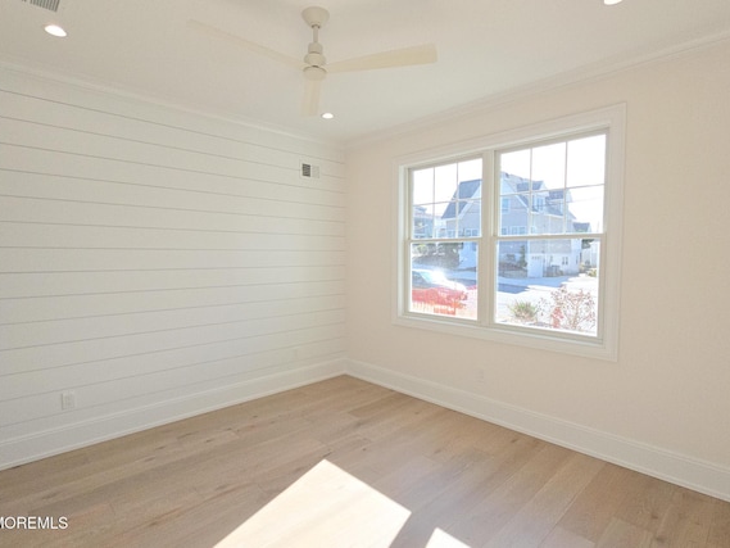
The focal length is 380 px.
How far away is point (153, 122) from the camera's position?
3.12 m

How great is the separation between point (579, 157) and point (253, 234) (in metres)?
2.92

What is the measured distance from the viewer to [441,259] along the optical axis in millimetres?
3921

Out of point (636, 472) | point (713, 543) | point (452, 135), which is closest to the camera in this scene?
point (713, 543)

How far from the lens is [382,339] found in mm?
4335

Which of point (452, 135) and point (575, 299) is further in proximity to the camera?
point (452, 135)

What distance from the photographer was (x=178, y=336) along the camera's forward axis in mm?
3349

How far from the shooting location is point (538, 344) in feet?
10.2

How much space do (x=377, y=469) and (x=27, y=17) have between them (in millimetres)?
3465

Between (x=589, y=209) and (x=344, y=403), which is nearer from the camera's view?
(x=589, y=209)

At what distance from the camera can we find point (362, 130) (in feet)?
13.3

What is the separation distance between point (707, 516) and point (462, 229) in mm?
2540

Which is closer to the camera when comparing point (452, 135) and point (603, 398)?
point (603, 398)

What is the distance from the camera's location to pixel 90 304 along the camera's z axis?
9.41 ft

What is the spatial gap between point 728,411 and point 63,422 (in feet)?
14.6

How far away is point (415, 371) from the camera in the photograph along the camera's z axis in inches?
158

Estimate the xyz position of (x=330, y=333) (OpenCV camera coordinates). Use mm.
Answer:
(-422, 711, 4584)

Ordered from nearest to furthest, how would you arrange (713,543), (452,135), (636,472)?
(713,543), (636,472), (452,135)

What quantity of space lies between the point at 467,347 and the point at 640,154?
77.7 inches

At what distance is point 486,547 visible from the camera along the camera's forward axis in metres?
1.96

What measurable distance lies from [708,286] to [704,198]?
54 cm

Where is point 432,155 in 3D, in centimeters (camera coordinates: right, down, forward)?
(66, -115, 376)

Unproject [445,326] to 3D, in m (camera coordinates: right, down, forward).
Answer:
(0.78, 0.51, 3.74)
